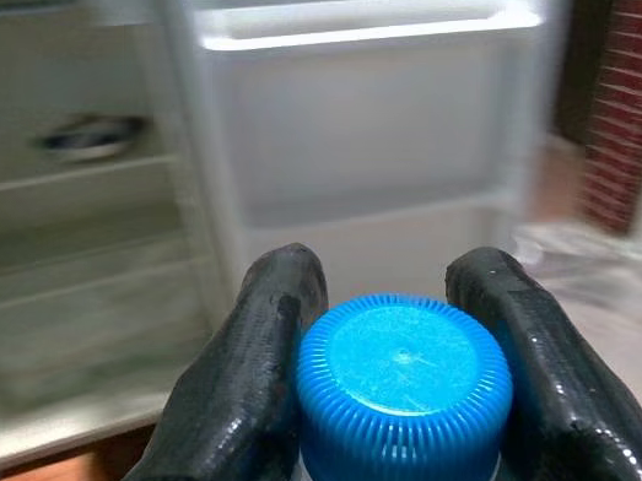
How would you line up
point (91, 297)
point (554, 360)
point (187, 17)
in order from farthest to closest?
point (91, 297) → point (187, 17) → point (554, 360)

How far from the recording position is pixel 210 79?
1.621 feet

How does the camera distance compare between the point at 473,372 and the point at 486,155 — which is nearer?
the point at 473,372

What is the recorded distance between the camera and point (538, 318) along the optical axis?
0.069 meters

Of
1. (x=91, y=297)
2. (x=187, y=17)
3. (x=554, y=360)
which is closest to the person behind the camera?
(x=554, y=360)

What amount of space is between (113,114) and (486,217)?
63.6 cm

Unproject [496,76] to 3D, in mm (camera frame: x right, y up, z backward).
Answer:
(200, 187, -554)

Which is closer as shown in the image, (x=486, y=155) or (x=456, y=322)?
(x=456, y=322)

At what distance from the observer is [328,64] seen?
1.688ft

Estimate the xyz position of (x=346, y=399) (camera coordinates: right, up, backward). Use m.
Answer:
(0.003, -0.020, -0.063)

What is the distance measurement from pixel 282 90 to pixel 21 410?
76.5cm

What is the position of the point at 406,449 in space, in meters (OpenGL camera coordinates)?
(0.010, -0.025, -0.059)

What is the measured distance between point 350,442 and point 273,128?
0.507 metres

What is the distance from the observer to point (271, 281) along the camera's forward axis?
7.9cm

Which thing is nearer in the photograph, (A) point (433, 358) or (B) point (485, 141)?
(A) point (433, 358)

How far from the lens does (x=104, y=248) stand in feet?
3.097

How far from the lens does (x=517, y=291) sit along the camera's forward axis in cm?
7.6

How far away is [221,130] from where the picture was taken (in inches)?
20.70

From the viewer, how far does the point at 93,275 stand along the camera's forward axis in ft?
2.925

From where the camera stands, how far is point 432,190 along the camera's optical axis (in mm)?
626

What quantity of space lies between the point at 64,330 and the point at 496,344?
922 millimetres

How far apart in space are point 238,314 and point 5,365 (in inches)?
37.88

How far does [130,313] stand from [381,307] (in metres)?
0.874
